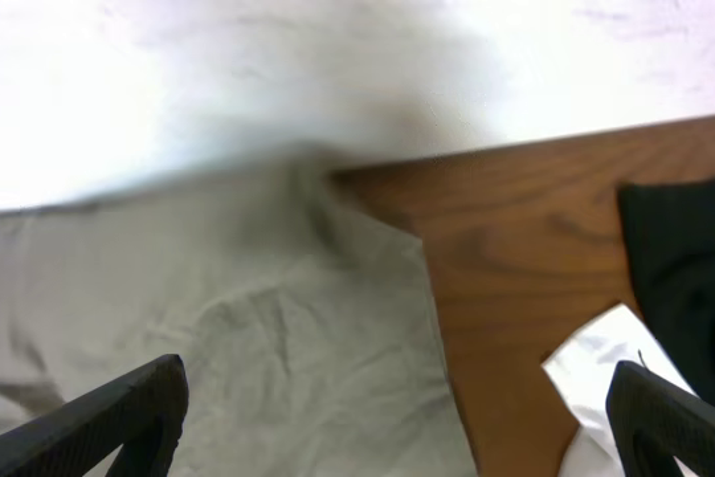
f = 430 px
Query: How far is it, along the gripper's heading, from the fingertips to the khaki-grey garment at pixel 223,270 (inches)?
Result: 7.3 inches
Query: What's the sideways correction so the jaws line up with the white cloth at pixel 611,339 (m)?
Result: Right: 0.145 meters
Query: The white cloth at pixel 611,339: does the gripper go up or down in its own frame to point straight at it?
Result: Down
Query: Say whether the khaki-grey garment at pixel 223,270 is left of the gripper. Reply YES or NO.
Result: YES
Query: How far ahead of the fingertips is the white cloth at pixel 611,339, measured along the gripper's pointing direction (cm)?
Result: 16.6 centimeters
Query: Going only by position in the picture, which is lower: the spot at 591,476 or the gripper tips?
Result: The spot at 591,476
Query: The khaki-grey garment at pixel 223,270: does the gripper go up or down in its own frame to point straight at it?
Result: Down
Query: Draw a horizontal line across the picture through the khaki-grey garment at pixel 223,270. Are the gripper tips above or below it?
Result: Below
